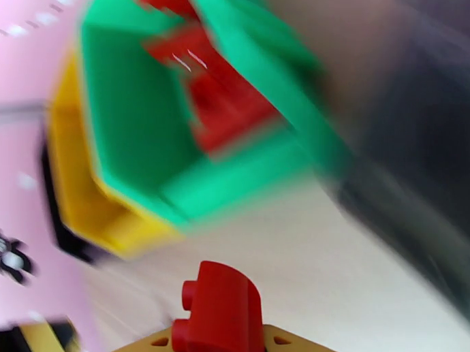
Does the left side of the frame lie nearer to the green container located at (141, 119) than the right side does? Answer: yes
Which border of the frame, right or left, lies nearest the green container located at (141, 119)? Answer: left
